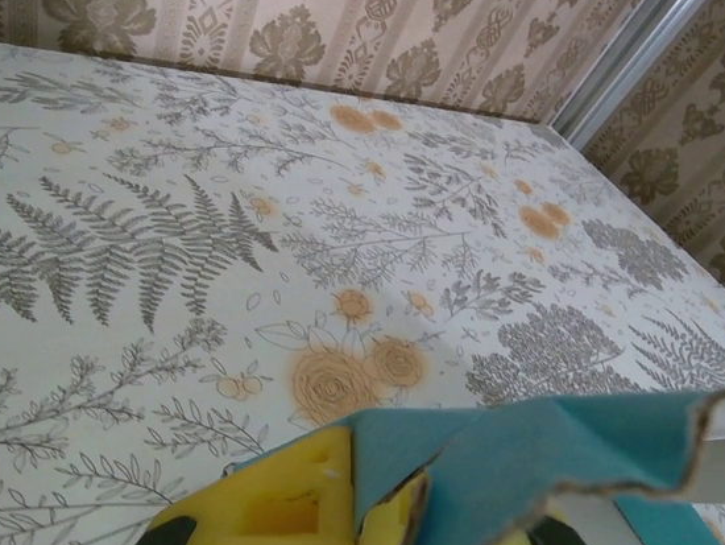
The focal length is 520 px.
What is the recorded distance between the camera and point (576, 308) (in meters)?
0.372

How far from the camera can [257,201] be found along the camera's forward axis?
0.301 metres

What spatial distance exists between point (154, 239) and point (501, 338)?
0.665 feet

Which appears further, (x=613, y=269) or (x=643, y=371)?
(x=613, y=269)

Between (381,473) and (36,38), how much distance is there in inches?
14.75

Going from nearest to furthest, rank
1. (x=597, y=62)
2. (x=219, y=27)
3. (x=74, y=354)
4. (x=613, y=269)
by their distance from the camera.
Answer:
(x=74, y=354) → (x=219, y=27) → (x=613, y=269) → (x=597, y=62)

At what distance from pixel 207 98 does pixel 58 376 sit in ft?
0.778

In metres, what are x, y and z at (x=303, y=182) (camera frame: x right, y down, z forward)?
(-0.038, -0.059, 0.334)

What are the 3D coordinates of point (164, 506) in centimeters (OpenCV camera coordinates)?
(-6.6, 7.8, 16.9)

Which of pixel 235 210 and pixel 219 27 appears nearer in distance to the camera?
pixel 235 210

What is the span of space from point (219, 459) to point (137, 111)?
0.743 feet

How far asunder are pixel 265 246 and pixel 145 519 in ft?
0.489

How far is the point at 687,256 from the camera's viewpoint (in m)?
0.539

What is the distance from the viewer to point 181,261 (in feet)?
0.804

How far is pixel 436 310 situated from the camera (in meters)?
0.302

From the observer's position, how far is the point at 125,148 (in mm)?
284

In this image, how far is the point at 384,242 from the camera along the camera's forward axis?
32.8 cm

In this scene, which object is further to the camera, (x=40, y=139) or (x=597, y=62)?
(x=597, y=62)

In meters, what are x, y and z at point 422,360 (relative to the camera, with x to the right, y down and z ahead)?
(0.031, 0.046, 0.269)

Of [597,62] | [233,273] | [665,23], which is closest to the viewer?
[233,273]

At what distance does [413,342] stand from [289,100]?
23.3cm

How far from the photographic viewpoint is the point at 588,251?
1.467 feet

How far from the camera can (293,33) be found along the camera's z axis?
40.8 centimetres
